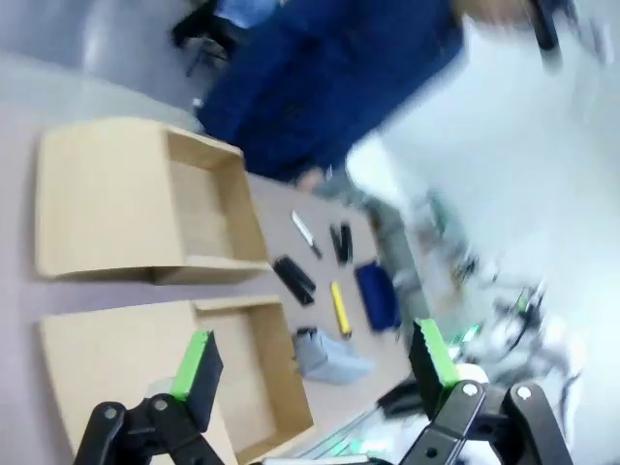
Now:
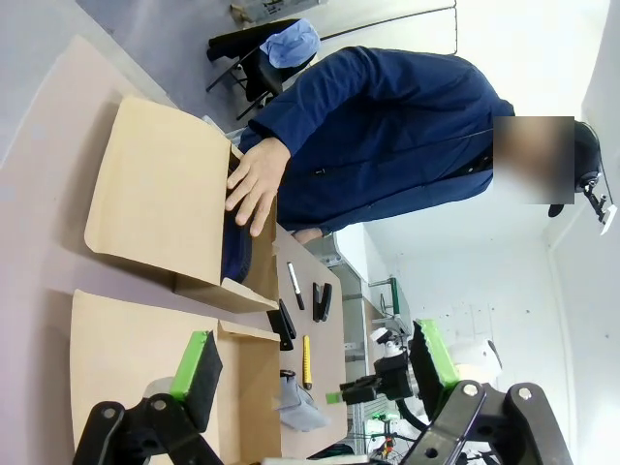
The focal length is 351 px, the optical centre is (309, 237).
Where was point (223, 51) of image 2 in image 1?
[185, 34]
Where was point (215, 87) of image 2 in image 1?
[195, 70]
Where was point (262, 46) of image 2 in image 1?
[221, 14]
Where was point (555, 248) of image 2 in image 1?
[587, 123]
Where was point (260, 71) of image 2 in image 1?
[230, 38]
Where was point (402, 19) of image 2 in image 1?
out of view
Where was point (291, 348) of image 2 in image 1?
[311, 300]
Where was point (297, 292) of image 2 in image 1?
[310, 241]
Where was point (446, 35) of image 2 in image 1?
out of view
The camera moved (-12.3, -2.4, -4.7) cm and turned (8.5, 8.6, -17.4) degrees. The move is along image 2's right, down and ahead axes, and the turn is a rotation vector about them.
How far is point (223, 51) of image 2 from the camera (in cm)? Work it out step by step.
In image 1: (185, 34)
Lens distortion: too large to triangulate
Depth ≈ 209.0 cm
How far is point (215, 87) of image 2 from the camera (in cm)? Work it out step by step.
In image 1: (195, 70)
Lens distortion: too large to triangulate
Depth ≈ 224.5 cm
